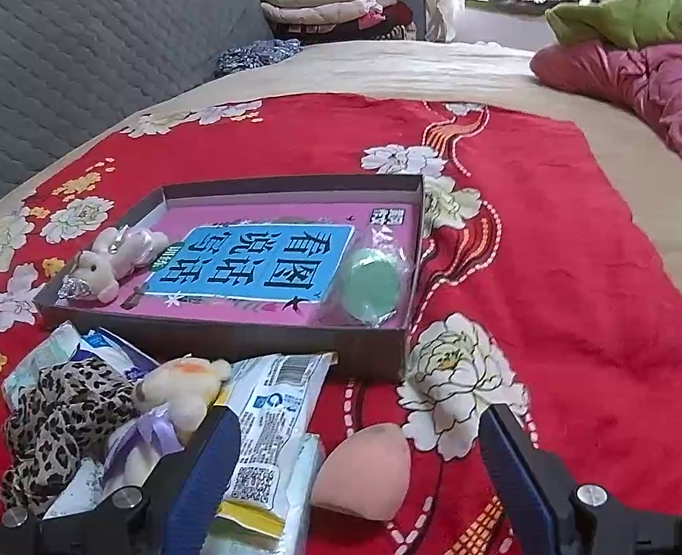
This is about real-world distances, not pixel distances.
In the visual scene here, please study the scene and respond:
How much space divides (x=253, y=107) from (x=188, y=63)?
2.243ft

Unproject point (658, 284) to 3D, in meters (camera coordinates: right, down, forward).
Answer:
(0.261, 0.002, 0.275)

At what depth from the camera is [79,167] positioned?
0.608 metres

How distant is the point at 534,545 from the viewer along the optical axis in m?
0.067

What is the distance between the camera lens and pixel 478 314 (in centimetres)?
27.5

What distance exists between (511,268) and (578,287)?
5.6 cm

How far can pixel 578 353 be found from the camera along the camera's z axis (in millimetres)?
242

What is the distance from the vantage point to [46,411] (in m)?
0.176

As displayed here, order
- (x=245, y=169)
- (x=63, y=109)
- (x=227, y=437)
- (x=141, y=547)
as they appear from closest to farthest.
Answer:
1. (x=141, y=547)
2. (x=227, y=437)
3. (x=245, y=169)
4. (x=63, y=109)

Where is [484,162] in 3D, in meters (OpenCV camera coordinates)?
(0.169, -0.139, 0.469)

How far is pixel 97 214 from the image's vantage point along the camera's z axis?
0.465m

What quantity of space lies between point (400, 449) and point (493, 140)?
1.598 ft

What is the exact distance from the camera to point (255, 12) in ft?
5.118

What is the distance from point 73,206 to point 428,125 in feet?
1.663

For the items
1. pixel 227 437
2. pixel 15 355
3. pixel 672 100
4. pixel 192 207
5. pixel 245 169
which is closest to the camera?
pixel 227 437

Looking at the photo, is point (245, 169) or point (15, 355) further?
point (245, 169)

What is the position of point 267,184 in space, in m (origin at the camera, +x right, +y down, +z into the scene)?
(-0.078, -0.099, 0.437)

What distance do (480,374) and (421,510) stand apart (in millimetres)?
80

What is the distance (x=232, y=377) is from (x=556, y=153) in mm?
492

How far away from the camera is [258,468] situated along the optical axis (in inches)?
6.23

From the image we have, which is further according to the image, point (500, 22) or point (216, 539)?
point (500, 22)

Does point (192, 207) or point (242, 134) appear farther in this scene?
point (242, 134)

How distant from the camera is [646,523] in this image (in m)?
0.059
